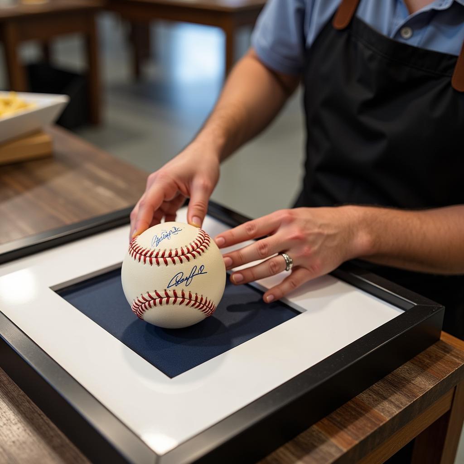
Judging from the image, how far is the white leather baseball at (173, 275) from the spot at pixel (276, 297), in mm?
100 mm
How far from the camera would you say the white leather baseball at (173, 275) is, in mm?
611 mm
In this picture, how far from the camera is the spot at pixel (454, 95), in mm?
751 mm
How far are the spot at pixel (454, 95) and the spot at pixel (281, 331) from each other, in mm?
270 mm
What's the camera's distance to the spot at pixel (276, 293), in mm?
673 mm
